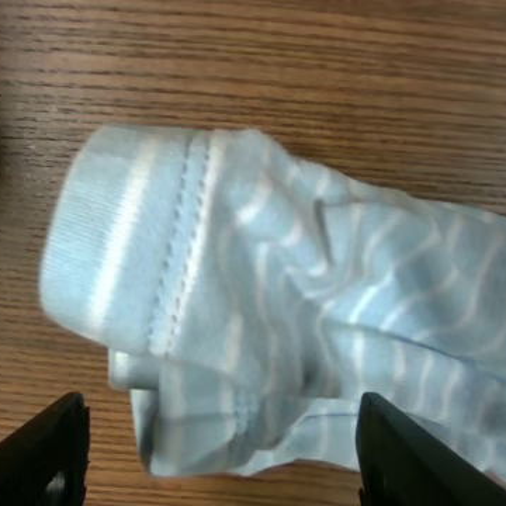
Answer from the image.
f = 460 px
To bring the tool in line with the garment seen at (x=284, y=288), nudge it right.
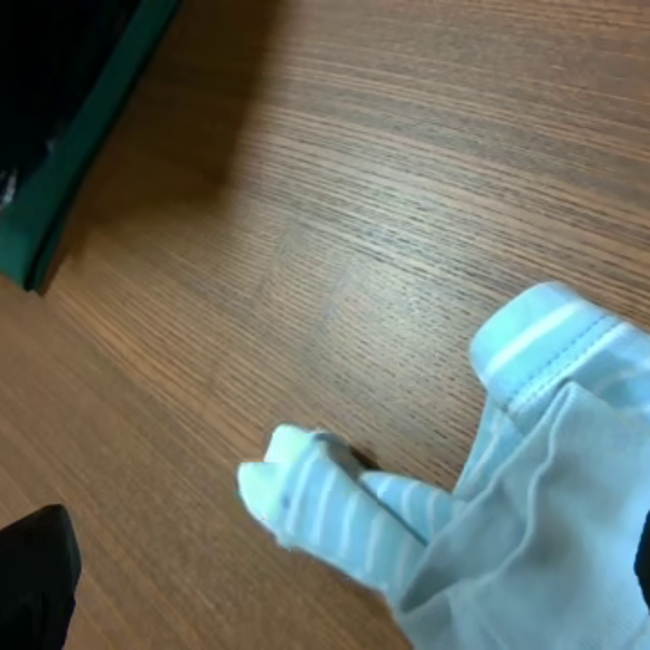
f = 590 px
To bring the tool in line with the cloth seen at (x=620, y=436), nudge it right.
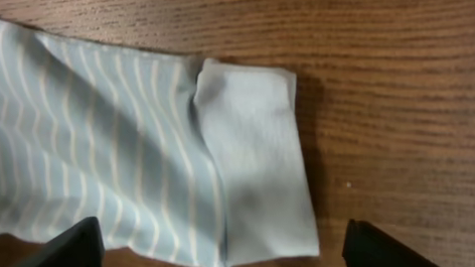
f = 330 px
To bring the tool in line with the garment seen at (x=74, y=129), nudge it left.
